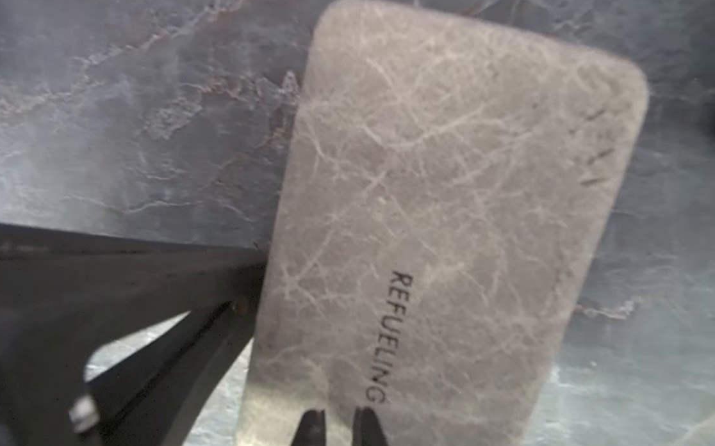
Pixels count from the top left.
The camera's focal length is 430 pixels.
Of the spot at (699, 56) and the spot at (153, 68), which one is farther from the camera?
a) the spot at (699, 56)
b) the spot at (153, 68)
b
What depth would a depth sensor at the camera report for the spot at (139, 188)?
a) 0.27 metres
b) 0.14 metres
b
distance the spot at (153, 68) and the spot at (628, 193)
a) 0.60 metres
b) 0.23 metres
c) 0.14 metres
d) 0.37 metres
c
